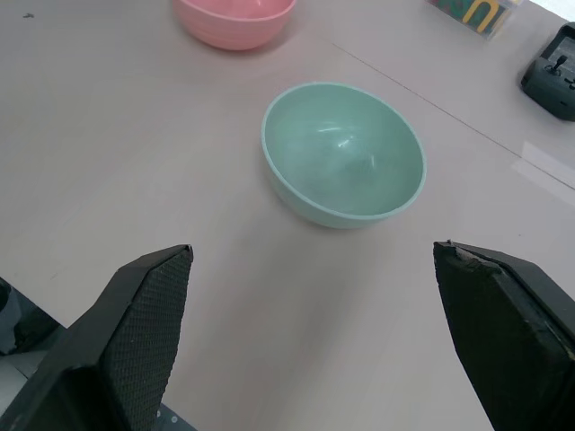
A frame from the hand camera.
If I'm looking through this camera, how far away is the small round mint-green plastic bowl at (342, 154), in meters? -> 0.331
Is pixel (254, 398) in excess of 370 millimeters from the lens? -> No.
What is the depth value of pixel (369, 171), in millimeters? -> 314
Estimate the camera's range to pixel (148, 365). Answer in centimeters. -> 7.1
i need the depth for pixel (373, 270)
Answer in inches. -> 11.2
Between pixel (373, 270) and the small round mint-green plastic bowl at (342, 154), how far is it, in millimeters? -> 112
